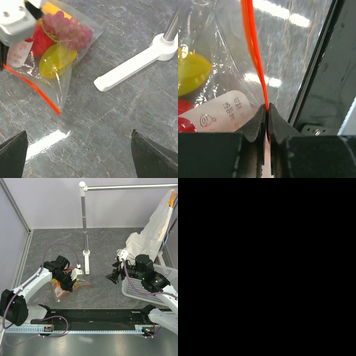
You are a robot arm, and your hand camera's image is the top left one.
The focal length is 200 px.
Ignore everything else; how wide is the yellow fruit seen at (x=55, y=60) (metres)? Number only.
0.059
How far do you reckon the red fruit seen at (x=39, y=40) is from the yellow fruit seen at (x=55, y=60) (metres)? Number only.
0.051
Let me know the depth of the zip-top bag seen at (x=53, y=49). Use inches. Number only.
16.6
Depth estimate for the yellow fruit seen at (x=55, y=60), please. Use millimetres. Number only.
421
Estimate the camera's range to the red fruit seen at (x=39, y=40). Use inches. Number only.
16.3
